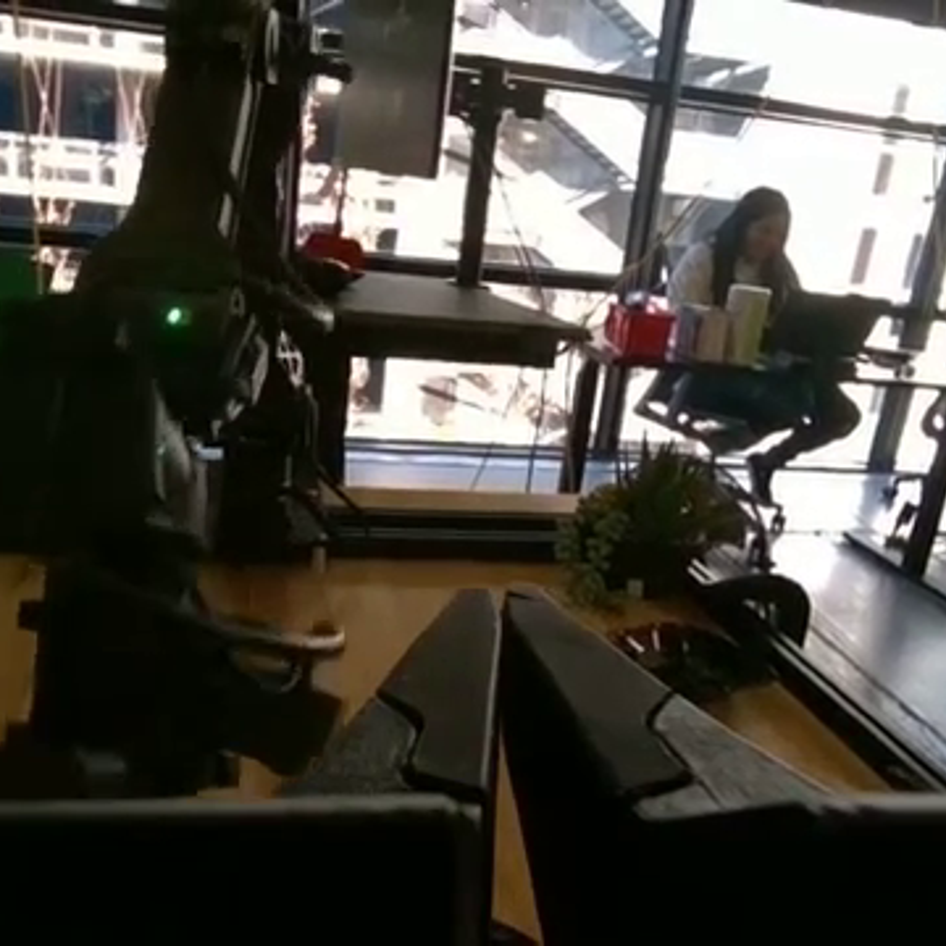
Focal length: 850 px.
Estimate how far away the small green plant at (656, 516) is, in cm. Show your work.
Physical size ≈ 14.2 cm
Edge pixels: (569, 575), (715, 477)
Size in pixels = √((715 - 569)² + (575 - 477)²) = 176 px
Depth = focal length × physical size / size in pixels = 850 × 14.2 / 176 = 68.6 cm
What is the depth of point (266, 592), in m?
0.653
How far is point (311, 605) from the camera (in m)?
0.642
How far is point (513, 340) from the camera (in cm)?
120.5
